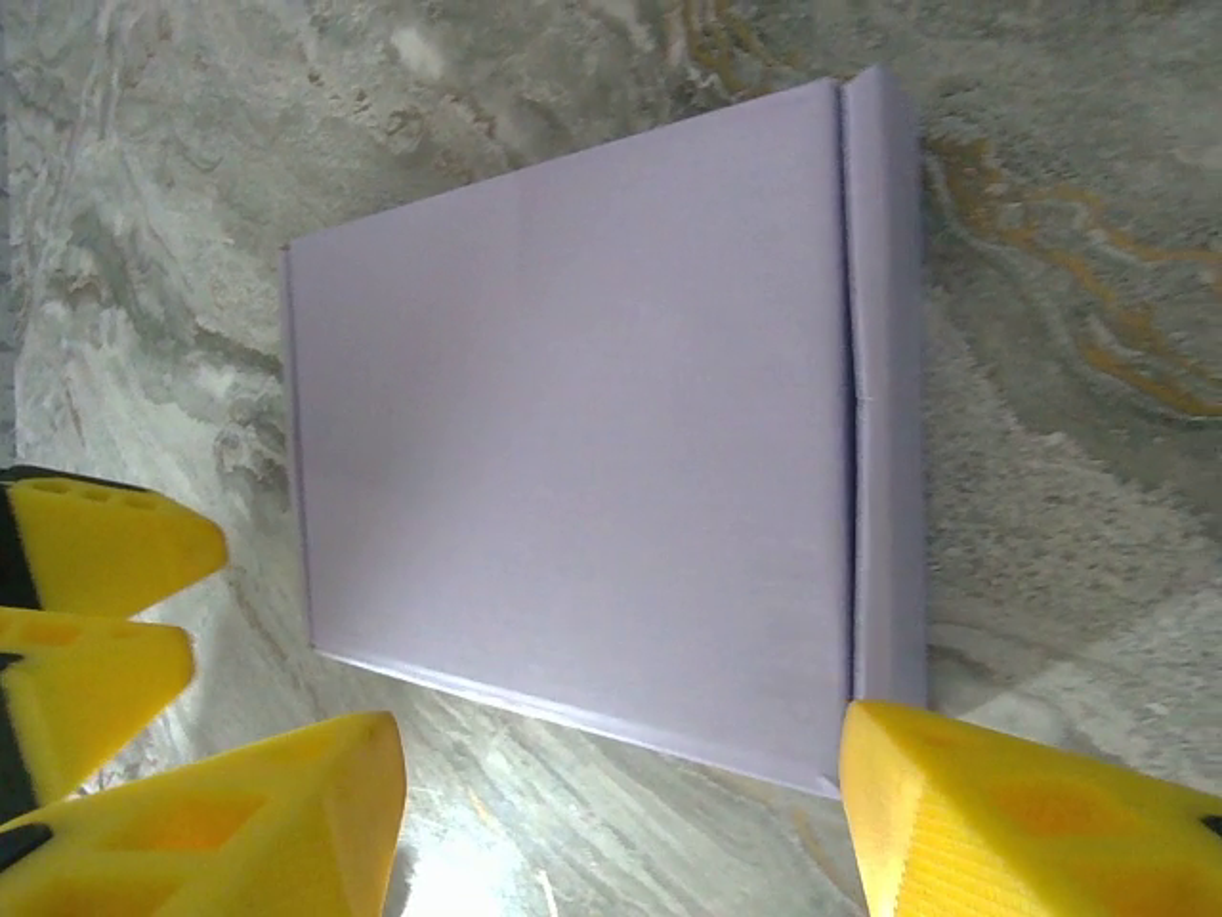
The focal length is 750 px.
How much is the width of the box? (Unit: mm)
Answer:
139
